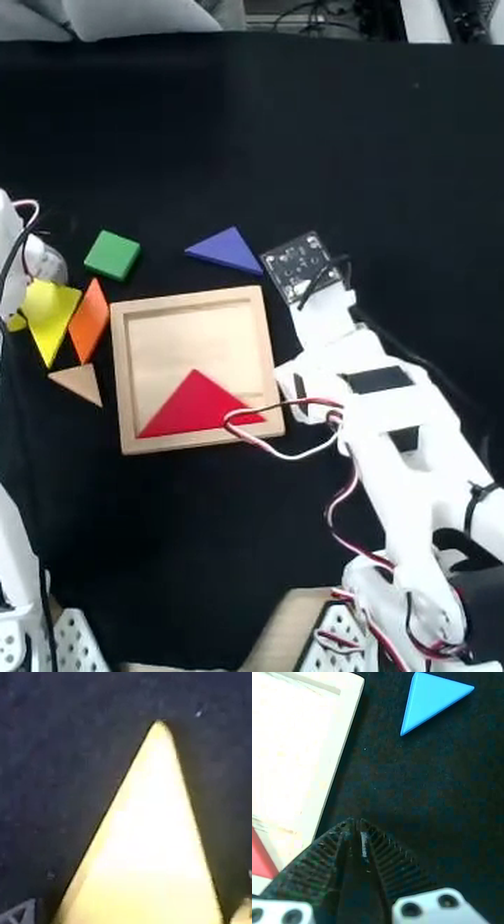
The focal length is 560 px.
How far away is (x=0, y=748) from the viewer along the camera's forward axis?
10.2 centimetres

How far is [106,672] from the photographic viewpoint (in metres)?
0.099

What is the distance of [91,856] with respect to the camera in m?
0.113

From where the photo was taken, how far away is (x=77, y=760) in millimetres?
105

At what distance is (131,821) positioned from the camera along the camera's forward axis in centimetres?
10.9

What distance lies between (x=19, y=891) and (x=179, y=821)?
0.036 m

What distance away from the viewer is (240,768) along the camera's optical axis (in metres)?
0.109

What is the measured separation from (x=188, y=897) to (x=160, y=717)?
38 millimetres

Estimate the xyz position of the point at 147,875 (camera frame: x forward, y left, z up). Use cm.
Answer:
(11.3, -0.4, -1.5)

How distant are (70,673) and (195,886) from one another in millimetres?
49

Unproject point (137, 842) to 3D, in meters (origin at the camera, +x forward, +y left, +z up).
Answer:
(0.110, -0.002, -0.009)

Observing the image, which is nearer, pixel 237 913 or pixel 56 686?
pixel 56 686

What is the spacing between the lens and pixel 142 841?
0.362 feet

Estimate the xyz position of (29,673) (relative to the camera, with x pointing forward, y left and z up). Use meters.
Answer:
(0.097, 0.017, 0.021)

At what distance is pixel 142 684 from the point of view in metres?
0.100

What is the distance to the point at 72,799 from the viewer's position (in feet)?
0.355

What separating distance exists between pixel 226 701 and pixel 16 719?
3.7 cm
